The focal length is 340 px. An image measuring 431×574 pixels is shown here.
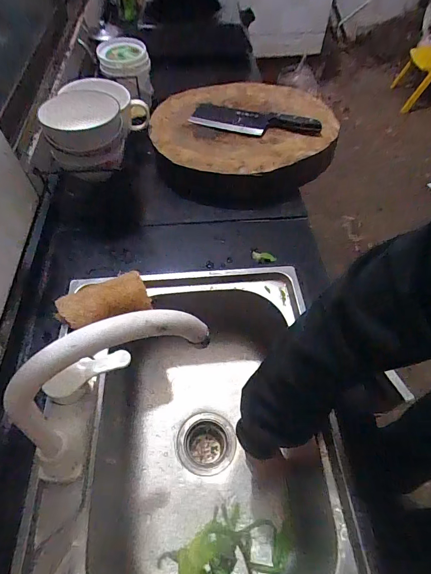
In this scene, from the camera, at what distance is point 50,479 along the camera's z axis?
43.2 centimetres

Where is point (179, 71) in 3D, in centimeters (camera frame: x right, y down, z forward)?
(-11.3, -66.9, 105.2)

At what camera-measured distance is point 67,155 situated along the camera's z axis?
60.9 cm

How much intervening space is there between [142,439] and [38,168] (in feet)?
1.795

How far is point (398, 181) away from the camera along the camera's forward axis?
5.984 feet

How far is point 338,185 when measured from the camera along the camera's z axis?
1787mm

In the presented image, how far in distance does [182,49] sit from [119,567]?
123.5 centimetres

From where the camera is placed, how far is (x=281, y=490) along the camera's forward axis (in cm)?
59.1

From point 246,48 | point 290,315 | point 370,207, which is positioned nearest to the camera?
point 290,315

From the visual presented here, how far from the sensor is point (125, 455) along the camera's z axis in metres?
0.625

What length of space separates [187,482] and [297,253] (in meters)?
0.470

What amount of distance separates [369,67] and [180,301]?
2278 mm

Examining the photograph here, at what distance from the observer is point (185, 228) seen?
0.715m

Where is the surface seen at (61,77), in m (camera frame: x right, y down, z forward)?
(-0.370, -0.505, 0.816)

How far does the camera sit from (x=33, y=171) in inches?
25.03

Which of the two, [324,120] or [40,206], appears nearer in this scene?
[40,206]

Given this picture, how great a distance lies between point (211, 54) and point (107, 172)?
0.677m

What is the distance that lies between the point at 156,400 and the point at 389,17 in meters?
2.532

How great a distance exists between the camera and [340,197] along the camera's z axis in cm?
175.1

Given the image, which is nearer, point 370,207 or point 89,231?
point 89,231

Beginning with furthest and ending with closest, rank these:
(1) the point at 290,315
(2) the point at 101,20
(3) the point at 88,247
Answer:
(2) the point at 101,20, (3) the point at 88,247, (1) the point at 290,315

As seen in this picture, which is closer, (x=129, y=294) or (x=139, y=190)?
(x=129, y=294)

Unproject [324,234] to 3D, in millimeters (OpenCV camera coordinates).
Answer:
(538, -258, 1678)
